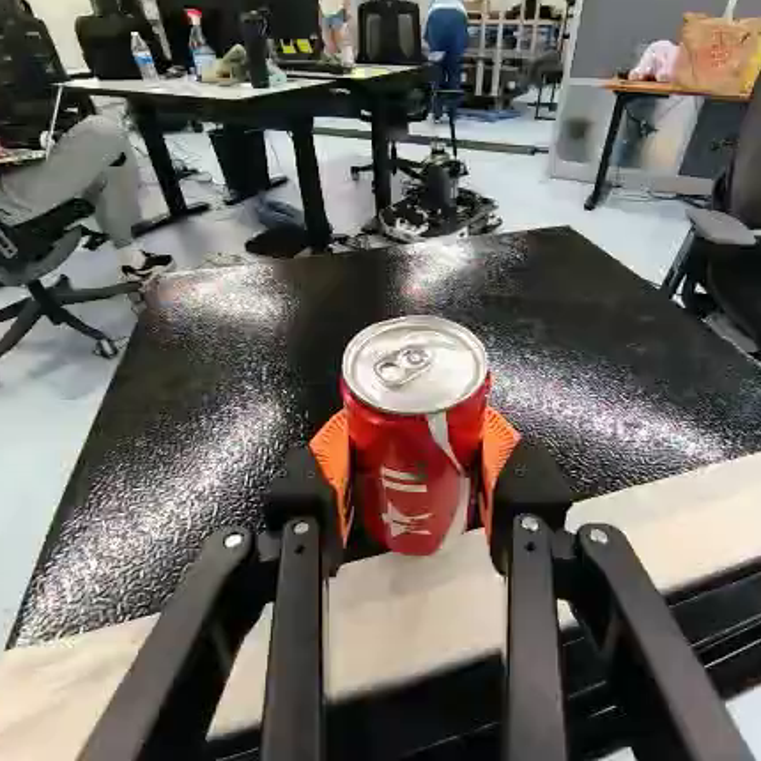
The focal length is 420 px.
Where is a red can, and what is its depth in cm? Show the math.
Pixel: (413, 370)
Opposite edges: (351, 435), (480, 435)
Size in pixels = 480 - 351 = 129 px
Physical size ≈ 4.8 cm
Depth = focal length * physical size / size in pixels = 420 * 4.8 / 129 = 15.6 cm
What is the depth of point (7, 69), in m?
2.01
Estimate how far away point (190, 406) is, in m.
0.29
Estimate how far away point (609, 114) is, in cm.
303.0
